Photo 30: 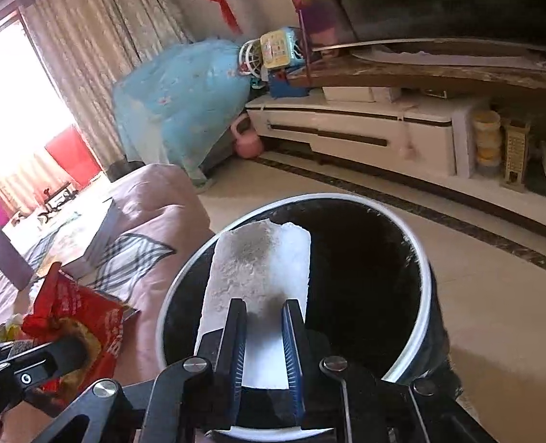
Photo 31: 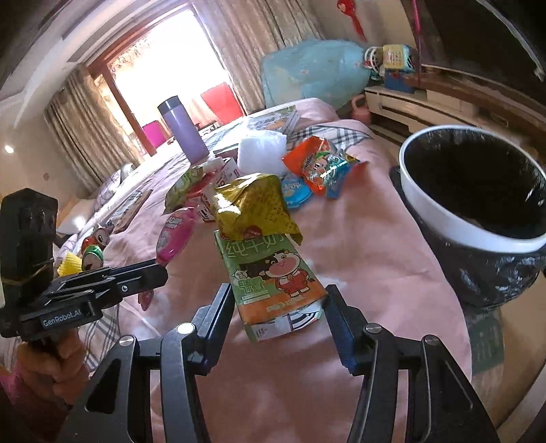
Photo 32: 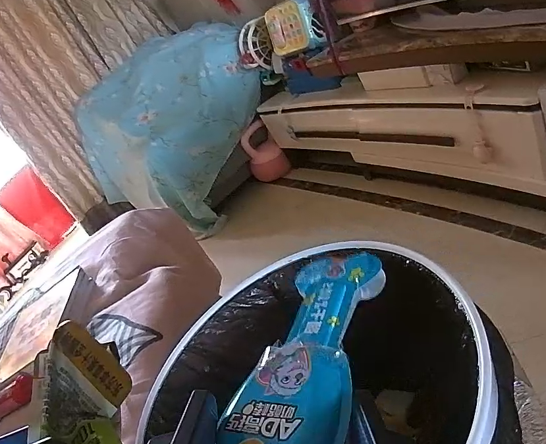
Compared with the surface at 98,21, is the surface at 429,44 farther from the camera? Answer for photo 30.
No.
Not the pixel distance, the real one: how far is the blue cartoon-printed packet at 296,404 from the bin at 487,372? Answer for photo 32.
7.1cm.
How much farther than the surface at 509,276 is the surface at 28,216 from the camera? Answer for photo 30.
152.4cm.
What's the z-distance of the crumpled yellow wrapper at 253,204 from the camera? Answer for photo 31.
12.9cm.
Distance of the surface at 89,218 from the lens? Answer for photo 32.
201.6cm.
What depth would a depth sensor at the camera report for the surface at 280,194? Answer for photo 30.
118.6cm.
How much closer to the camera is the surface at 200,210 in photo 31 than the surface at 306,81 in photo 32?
101.9cm.
